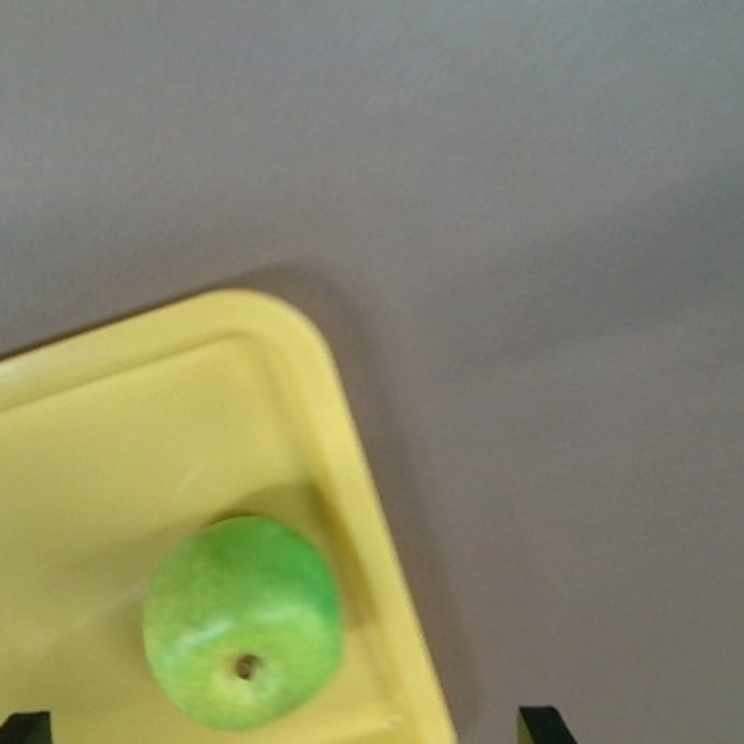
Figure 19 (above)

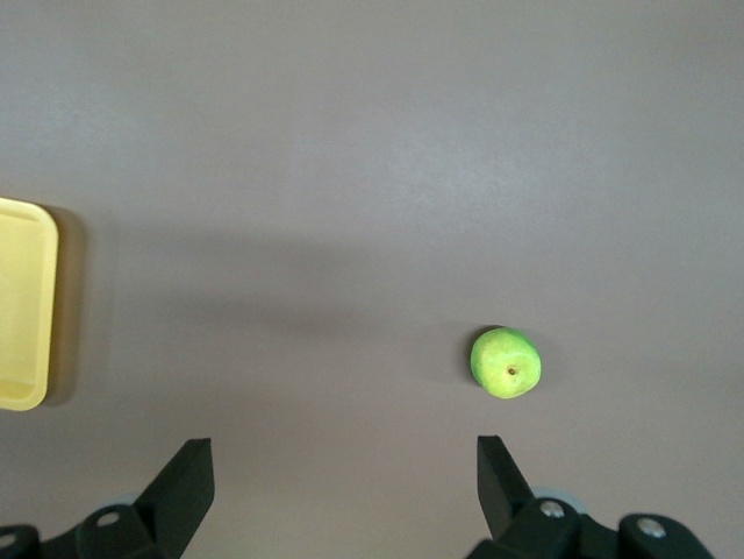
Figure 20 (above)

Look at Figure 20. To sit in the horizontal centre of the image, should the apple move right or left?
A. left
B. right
A.
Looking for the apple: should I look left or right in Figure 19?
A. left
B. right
A.
